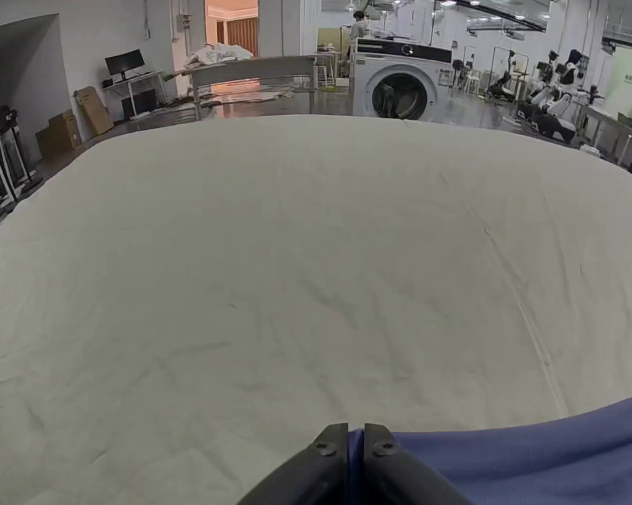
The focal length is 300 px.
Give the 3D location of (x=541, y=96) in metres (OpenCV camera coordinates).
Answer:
(3.683, -2.877, 3.799)

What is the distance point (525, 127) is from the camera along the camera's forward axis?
391.1 centimetres

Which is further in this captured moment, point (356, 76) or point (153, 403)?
point (356, 76)

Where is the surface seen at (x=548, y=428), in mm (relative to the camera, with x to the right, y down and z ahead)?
(119, 89, 105)

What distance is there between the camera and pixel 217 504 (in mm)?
128

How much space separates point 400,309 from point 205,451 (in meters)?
0.185

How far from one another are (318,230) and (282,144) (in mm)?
335

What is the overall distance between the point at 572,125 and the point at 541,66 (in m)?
1.629

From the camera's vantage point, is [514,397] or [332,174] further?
[332,174]

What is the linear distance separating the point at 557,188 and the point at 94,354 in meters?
0.758

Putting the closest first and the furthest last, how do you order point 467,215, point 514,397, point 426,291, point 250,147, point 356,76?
1. point 514,397
2. point 426,291
3. point 467,215
4. point 250,147
5. point 356,76

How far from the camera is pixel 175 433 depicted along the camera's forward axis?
0.163 m

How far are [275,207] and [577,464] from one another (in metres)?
0.387

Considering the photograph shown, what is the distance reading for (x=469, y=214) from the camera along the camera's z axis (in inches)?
14.56

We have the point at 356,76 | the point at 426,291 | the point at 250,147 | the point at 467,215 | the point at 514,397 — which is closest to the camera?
the point at 514,397

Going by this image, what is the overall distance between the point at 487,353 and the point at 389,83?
1.960m

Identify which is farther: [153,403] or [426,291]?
[426,291]

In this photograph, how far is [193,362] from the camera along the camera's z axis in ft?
0.683

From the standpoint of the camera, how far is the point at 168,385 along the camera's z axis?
192 mm

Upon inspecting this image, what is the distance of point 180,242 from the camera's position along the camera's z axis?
33.5cm

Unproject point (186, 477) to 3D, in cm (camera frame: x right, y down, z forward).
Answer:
(-8.6, 13.2, 14.1)

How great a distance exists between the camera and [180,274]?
11.37 inches

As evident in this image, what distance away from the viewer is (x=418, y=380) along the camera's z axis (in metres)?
0.190
